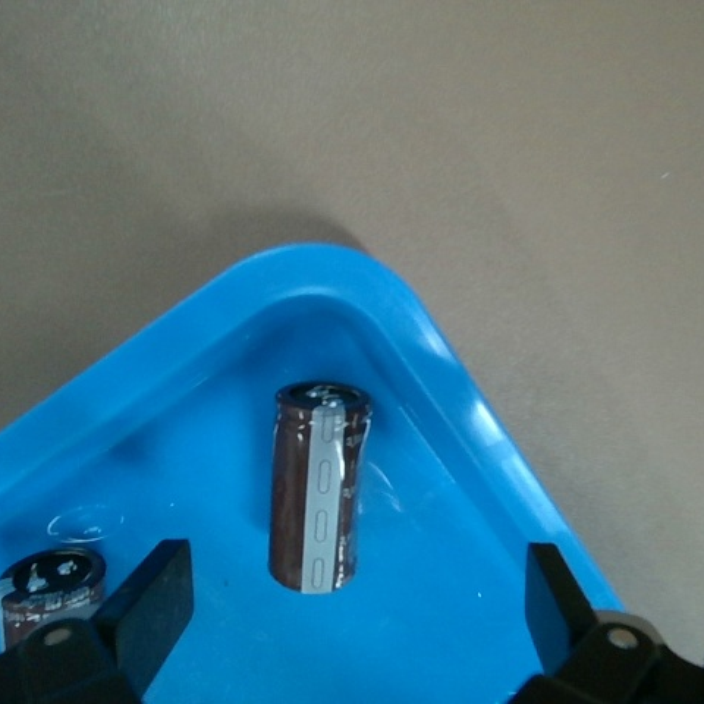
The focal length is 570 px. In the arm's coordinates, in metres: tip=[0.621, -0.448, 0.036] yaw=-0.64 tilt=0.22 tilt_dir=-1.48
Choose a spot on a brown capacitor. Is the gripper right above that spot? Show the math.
Brown capacitor: pixel (319, 483)
Where the gripper would land: (355, 550)
Gap right in the image ≈ -0.010 m
Gap up in the image ≈ 0.025 m
Image right, in the arm's axes = (cos(yaw), sin(yaw)) = (cos(-0.64), sin(-0.64)) = (0.802, -0.597)
Image up, in the arm's axes = (-sin(yaw), cos(yaw)) = (0.597, 0.802)
Move = gap right × image right + gap up × image up = -0.010 × (0.802, -0.597) + 0.025 × (0.597, 0.802) = (0.007, 0.026) m
Goal = tip + move = (0.621, -0.448) + (0.007, 0.026) = (0.628, -0.422) m
Length of the move = √(0.007² + 0.026²) = 0.027 m
Lined up (within 0.02 m)? 0.027 ≥ 0.02, so no
